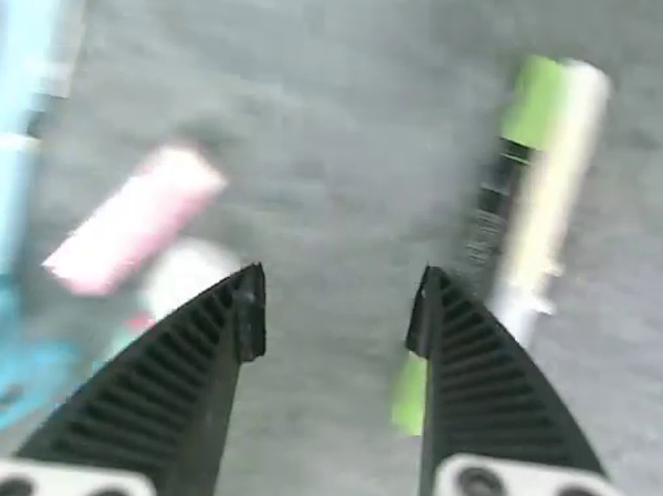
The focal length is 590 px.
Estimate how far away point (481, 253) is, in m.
0.20
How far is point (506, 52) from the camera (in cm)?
18.1
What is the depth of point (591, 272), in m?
0.21
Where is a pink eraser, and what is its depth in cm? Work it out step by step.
Pixel: (176, 182)
Endpoints: (111, 198), (159, 247)
Size in the image = sqrt((159 - 111)^2 + (247 - 198)^2) = 69 px
Actual size: about 2.2 cm
Distance = focal length * actual size / size in the image = 590 * 2.2 / 69 = 18.8 cm
